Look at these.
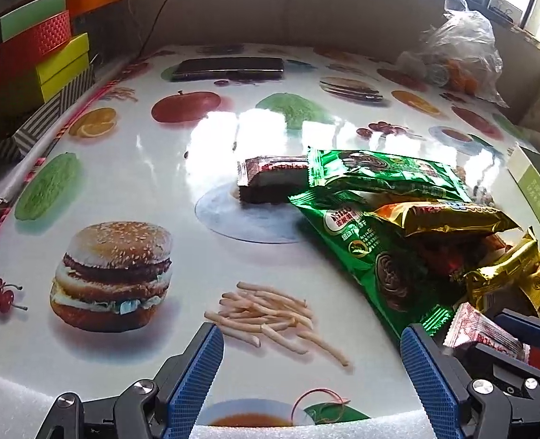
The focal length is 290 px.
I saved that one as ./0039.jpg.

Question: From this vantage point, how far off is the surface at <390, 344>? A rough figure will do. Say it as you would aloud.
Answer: fifteen centimetres

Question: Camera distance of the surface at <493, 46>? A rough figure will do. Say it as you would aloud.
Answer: thirty-five centimetres

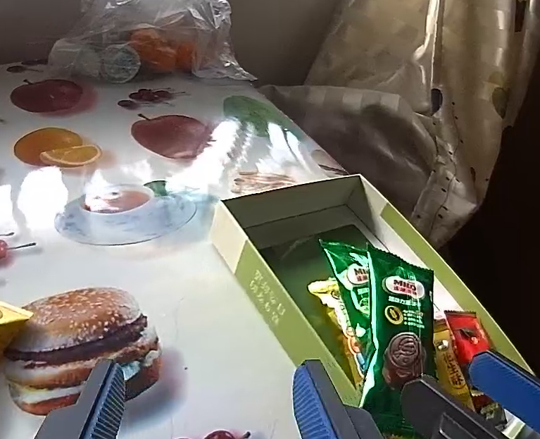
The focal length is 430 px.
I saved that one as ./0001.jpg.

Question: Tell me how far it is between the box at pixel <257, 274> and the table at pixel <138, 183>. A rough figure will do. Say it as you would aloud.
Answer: fourteen centimetres

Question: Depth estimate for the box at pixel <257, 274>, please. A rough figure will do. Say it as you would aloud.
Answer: twenty-seven centimetres

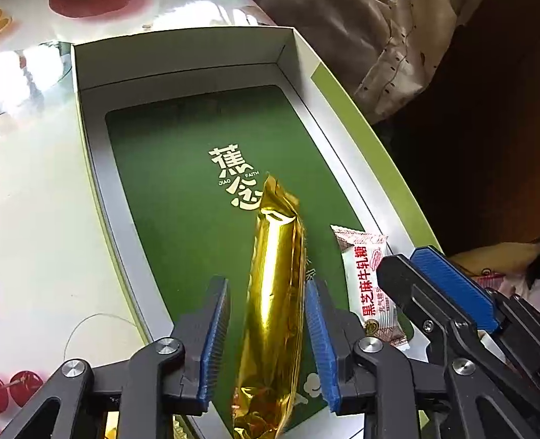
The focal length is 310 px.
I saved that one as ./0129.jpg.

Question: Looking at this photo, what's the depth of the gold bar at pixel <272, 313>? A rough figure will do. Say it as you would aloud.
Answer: twelve centimetres

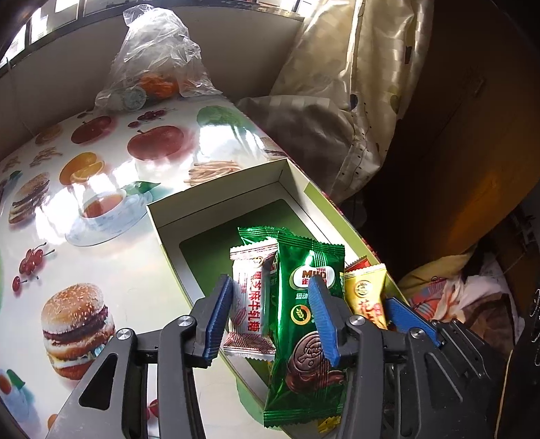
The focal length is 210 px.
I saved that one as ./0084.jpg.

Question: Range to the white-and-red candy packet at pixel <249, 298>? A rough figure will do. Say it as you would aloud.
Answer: twelve centimetres

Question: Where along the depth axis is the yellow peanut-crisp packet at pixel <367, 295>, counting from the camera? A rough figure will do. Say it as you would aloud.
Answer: fourteen centimetres

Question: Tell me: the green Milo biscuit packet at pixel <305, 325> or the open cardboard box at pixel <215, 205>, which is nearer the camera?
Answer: the green Milo biscuit packet

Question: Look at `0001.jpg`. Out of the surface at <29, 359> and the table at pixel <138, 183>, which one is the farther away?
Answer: the table at pixel <138, 183>

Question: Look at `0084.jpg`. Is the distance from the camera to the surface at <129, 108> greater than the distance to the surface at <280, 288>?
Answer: yes

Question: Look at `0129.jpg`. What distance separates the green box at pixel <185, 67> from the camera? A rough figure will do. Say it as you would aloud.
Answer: eighteen centimetres

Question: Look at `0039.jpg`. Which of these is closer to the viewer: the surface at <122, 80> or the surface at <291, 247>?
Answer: the surface at <291, 247>

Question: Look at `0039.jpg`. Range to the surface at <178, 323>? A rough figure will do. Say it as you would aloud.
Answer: fifteen centimetres

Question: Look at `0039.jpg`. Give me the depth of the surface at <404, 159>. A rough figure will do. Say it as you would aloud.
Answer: twenty-one centimetres

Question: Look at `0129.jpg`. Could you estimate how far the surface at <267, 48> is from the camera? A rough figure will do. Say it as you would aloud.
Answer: twenty centimetres

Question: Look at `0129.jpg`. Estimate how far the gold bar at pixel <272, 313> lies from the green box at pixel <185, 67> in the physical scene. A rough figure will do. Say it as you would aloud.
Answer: fifteen centimetres

